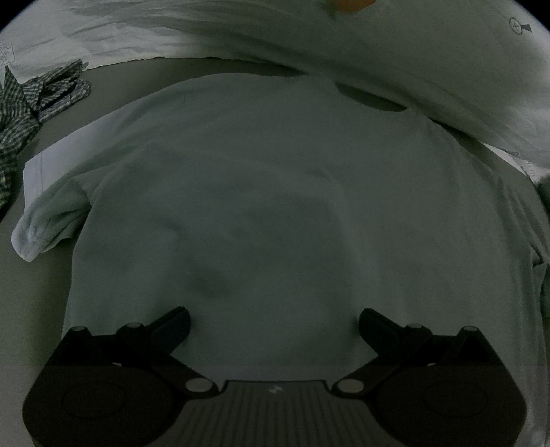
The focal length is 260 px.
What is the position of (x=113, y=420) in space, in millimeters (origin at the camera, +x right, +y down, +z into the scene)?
(-39, 40, 37)

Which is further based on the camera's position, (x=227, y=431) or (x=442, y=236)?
(x=442, y=236)

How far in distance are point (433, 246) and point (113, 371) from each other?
0.29 metres

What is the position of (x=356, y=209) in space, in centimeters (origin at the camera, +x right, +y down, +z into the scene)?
(7.2, -3.3, 24.5)

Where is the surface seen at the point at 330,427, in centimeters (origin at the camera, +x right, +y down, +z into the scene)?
(1.0, 4.0, 4.4)

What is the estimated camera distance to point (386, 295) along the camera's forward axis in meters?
0.21

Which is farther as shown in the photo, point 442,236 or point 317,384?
point 442,236

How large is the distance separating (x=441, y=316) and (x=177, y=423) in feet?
0.83

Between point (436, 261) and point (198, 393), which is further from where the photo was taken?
point (436, 261)

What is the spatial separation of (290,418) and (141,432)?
34mm

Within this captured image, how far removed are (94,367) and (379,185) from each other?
11.30 inches

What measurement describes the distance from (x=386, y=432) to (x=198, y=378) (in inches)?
1.97

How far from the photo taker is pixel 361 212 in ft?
0.81

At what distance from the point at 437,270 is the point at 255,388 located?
0.24m

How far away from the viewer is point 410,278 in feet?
0.74

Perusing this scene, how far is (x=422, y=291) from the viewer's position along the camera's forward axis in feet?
0.73

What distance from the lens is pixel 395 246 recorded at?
0.24m

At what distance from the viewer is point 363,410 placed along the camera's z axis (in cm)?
4.8

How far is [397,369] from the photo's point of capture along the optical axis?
0.07 meters

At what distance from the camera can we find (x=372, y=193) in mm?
259

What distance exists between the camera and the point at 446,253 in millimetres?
246
